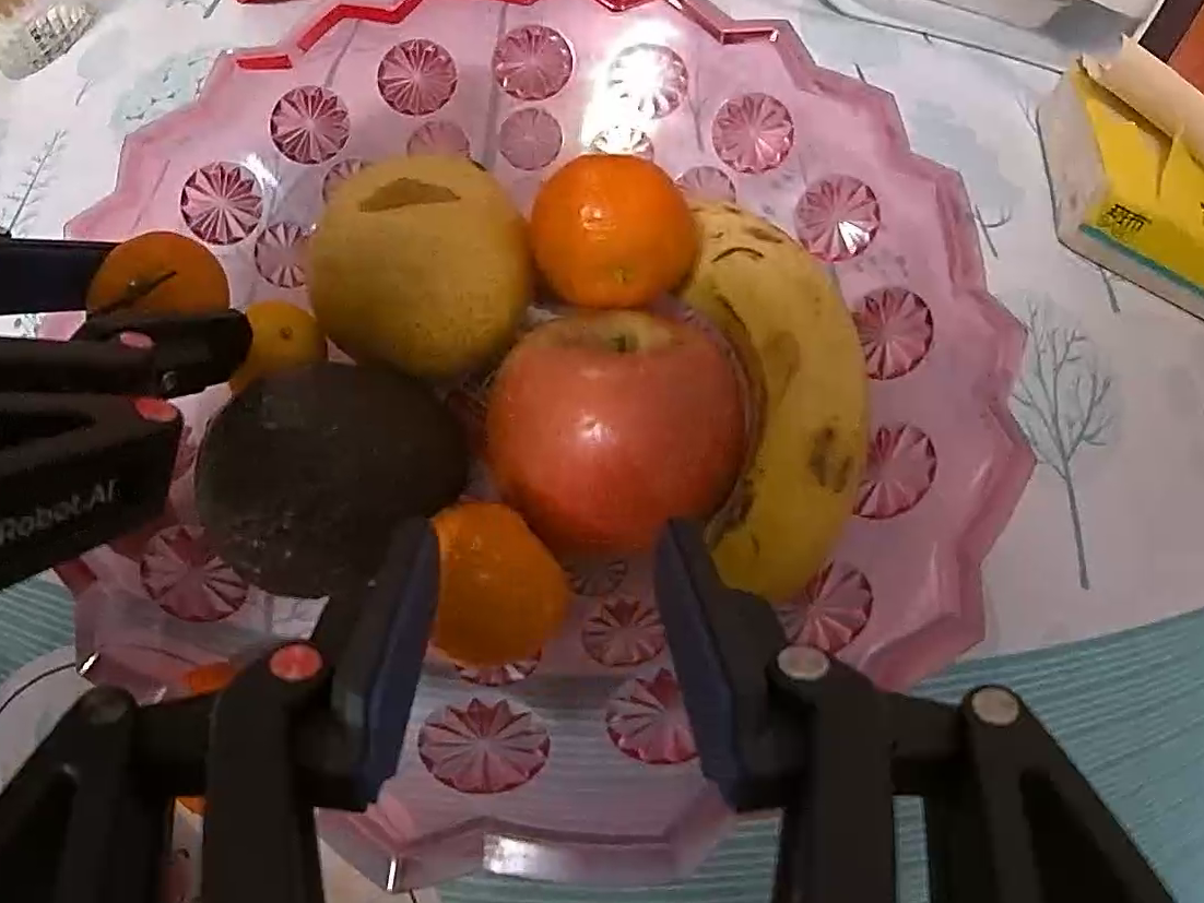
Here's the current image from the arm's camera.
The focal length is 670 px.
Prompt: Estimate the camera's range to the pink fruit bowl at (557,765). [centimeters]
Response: 12.4cm

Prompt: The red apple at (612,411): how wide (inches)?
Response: 2.5in

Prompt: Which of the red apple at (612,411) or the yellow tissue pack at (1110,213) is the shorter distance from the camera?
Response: The red apple

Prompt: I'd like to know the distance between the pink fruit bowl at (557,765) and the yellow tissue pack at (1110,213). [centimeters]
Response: 31.3cm

